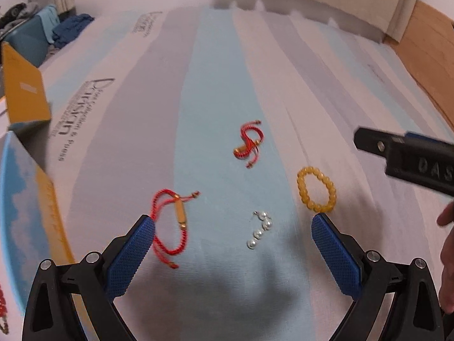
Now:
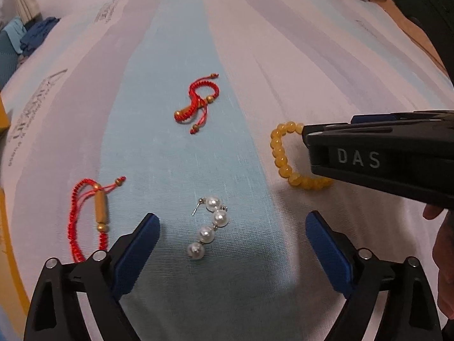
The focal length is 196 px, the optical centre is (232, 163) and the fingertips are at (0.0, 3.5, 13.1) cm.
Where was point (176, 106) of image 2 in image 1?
[231, 143]
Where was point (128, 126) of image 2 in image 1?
[195, 152]
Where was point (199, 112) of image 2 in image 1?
[251, 152]
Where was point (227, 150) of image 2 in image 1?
[270, 182]
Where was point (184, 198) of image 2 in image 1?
[243, 210]
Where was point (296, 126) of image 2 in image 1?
[314, 170]
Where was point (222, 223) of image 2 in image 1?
[269, 227]
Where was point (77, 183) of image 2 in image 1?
[158, 191]
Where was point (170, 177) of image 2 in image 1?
[233, 196]
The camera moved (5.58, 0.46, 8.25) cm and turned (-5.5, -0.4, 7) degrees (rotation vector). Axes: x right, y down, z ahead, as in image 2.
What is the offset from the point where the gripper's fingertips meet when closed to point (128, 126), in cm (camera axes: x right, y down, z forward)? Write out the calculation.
In image 1: (195, 152)
Lens distortion: too large to triangulate
Depth by eye: about 17.8 cm
Right of the camera: about -10.7 cm
Down from the camera: about -3.8 cm
From the fingertips = (right, down, depth) - fingertips = (-10.7, -3.8, 17.8) - (0.0, 3.5, 13.1) = (-10.7, -7.3, 4.7) cm
If I closed now, would that point be between the fingertips? no
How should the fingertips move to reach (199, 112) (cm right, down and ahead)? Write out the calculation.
In image 1: (251, 152)
Lens distortion: small
Corrected for the turn = (251, 152) rotated by (5.5, 0.4, -7) degrees = (250, 131)
Disparity in x = 250 - 199 = 51 px
Pixels from centre = 250 - 232 = 18 px
Depth = (focal length * move right - pixels from centre * move ahead) / disparity = (196 * 5.58 - 18 * 8.25) / 51 = (1093.68 - 148.5) / 51 = 945.18 / 51 = 18.5 cm
Right of the camera: about -3.3 cm
Down from the camera: about -5.0 cm
From the fingertips = (right, down, depth) - fingertips = (-3.3, -5.0, 18.5) - (0.0, 3.5, 13.1) = (-3.3, -8.5, 5.4) cm
If I closed now, would that point be between the fingertips? no
